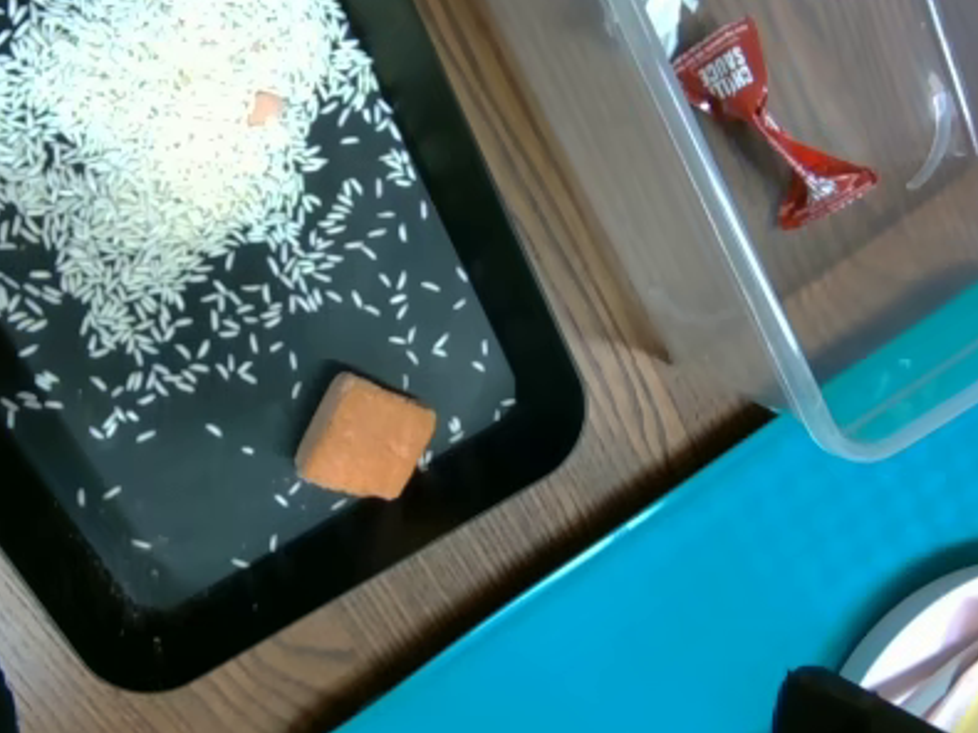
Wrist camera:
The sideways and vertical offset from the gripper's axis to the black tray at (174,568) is 0.080 m left and 0.108 m down.
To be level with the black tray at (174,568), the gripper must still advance 0.167 m.
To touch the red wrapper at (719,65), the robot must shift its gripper 0.114 m right, 0.058 m up and 0.233 m forward.
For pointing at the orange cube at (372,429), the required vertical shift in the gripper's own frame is down.
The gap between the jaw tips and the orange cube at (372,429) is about 0.181 m.
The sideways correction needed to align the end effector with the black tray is 0.080 m left.
